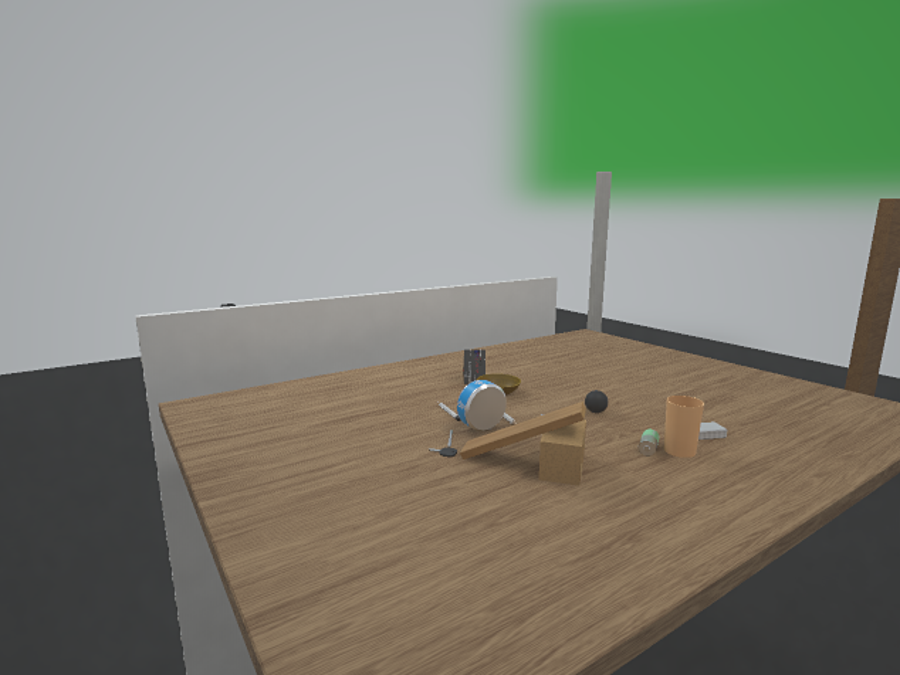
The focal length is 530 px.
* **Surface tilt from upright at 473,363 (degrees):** 0
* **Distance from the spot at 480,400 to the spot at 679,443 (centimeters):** 31.5
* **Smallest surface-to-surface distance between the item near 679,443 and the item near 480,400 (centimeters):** 25.7
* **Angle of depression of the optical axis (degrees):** 13
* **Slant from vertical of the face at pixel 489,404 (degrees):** 0
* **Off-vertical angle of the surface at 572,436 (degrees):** 90
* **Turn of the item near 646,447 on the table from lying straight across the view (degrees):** 64
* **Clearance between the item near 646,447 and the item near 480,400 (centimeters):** 22.4
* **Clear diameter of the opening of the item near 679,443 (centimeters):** 5.1
